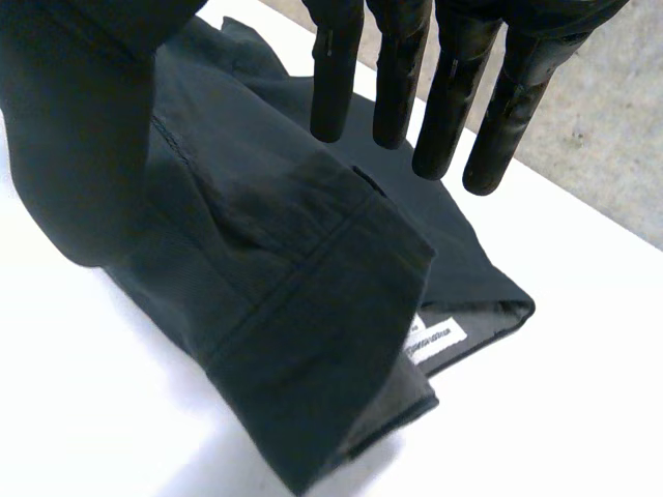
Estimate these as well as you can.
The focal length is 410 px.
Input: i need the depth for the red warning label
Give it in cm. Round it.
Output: can't see any red warning label
Input: At what distance from the camera does point column 479, row 111 appear, in cm? Round it.
Output: 68
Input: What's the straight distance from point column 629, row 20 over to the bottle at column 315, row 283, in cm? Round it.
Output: not in view
Input: Locate a white label with one point.
Output: column 435, row 340
